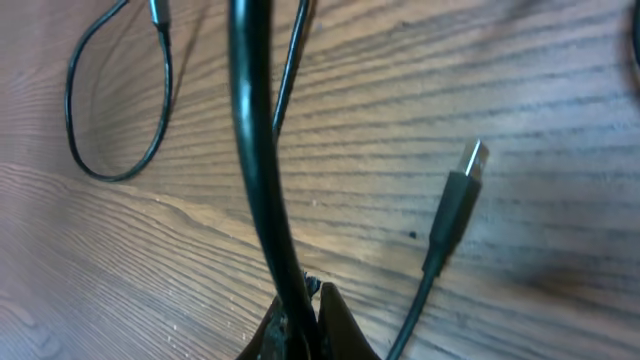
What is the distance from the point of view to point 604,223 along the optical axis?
100 millimetres

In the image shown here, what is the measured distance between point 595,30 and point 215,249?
200 millimetres

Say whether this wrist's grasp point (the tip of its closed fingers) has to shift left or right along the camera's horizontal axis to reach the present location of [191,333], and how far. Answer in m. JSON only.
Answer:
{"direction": "left", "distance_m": 0.080}

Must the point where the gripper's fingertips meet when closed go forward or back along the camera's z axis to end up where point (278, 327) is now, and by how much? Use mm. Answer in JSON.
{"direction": "back", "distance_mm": 29}

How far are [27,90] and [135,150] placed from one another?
0.28 meters

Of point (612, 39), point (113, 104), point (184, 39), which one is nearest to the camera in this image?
point (612, 39)

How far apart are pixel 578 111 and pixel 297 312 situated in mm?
110

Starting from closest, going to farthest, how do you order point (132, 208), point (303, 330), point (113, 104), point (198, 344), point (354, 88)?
point (303, 330)
point (354, 88)
point (198, 344)
point (132, 208)
point (113, 104)

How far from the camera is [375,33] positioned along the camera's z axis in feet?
0.48

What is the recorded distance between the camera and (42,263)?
1.151 feet

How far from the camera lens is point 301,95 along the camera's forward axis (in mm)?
168

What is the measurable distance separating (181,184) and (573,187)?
8.27 inches

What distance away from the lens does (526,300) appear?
4.34 inches

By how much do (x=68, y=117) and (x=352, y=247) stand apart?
0.33 metres

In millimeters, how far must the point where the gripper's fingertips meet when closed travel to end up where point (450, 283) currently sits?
59

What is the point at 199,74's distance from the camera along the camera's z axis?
216mm

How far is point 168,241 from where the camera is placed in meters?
0.22

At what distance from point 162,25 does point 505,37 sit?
0.743ft

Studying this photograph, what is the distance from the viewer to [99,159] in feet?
0.95

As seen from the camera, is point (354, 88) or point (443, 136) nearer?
point (443, 136)

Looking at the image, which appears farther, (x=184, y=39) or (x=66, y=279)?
(x=66, y=279)

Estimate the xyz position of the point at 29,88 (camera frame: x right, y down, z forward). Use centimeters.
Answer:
(-36.3, -11.3, 40.5)

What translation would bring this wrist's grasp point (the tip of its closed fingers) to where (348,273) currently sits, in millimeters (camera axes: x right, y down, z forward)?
(14, 8, 53)

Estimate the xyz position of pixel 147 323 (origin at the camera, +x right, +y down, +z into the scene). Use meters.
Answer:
(-0.123, 0.105, 0.234)

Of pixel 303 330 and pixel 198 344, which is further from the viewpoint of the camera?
pixel 198 344

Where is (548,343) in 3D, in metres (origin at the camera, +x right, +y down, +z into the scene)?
(0.076, 0.055, 0.106)

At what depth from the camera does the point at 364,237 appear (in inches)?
5.68
